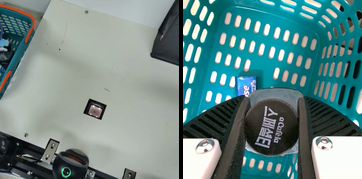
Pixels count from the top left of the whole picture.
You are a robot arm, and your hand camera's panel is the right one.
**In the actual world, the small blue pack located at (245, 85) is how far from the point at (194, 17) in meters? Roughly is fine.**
about 0.12 metres

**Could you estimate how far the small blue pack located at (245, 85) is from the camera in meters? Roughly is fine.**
about 0.25 metres

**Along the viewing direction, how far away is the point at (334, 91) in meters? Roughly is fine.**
about 0.19 metres

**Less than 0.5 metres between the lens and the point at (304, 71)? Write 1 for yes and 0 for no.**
1

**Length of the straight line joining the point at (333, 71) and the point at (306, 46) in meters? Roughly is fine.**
about 0.09 metres

